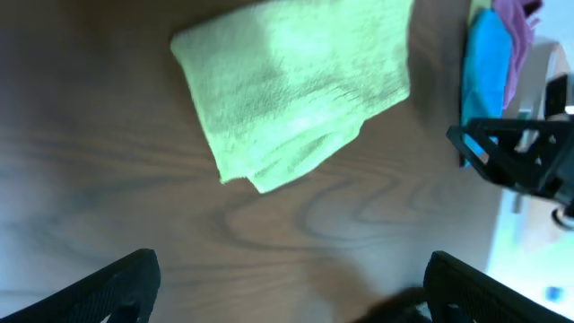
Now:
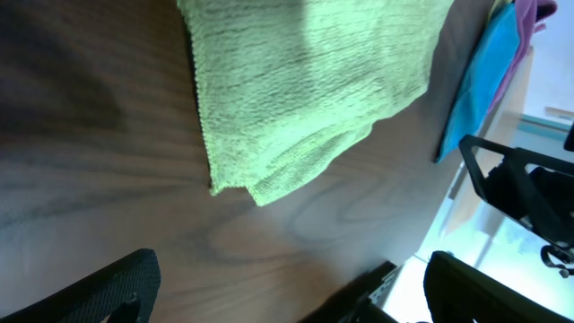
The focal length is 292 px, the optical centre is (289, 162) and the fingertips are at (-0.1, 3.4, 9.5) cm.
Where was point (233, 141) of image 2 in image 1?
[226, 137]
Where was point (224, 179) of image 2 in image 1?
[228, 170]
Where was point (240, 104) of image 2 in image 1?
[224, 111]
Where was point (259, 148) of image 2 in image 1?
[246, 142]
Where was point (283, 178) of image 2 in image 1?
[278, 171]
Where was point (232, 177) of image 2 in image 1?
[233, 167]
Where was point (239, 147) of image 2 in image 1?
[231, 142]
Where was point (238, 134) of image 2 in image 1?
[227, 132]
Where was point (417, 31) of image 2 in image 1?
[372, 47]
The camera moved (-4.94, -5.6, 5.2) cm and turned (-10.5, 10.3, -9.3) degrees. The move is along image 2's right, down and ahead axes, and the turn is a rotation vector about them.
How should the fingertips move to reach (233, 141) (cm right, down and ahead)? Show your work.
In image 1: (226, 137)
Lens distortion: small
Corrected for the turn = (226, 137) rotated by (10.5, -10.3, 9.3) degrees = (175, 63)
Disparity in y = 63 - 141 = -78 px
Pixels from centre = 63 - 162 = -99 px
Depth = (focal length * move down - pixels from centre * move ahead) / disparity = (292 * (-5.6) - (-99) * 5.2) / (-78) = (-1635.2 - (-514.8)) / (-78) = -1120.4 / (-78) = 14.4 cm
Right of the camera = (x - centre x) * depth / focal length = (233 - 289) * 14.4 / 292 = -2.8 cm
Down from the camera = (y - centre y) * depth / focal length = (141 - 162) * 14.4 / 292 = -1.0 cm
Offset = (right, down, depth) - fingertips = (-2.8, -1.0, 14.4) - (-0.1, 3.4, 9.5) = (-2.7, -4.4, 4.9) cm
Between the fingers? no
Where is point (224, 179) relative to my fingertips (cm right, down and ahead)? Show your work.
In image 1: (228, 170)
Lens distortion: small
Corrected for the turn = (228, 170) rotated by (10.5, -10.3, 9.3) degrees = (173, 100)
Disparity in y = 100 - 179 = -79 px
Pixels from centre = 100 - 162 = -62 px
Depth = (focal length * move down - pixels from centre * move ahead) / disparity = (292 * (-5.6) - (-62) * 5.2) / (-79) = (-1635.2 - (-322.4)) / (-79) = -1312.8 / (-79) = 16.6 cm
Right of the camera = (x - centre x) * depth / focal length = (224 - 289) * 16.6 / 292 = -3.7 cm
Down from the camera = (y - centre y) * depth / focal length = (179 - 162) * 16.6 / 292 = 1.0 cm
Offset = (right, down, depth) - fingertips = (-3.7, 1.0, 16.6) - (-0.1, 3.4, 9.5) = (-3.6, -2.4, 7.1) cm
Between the fingers? no
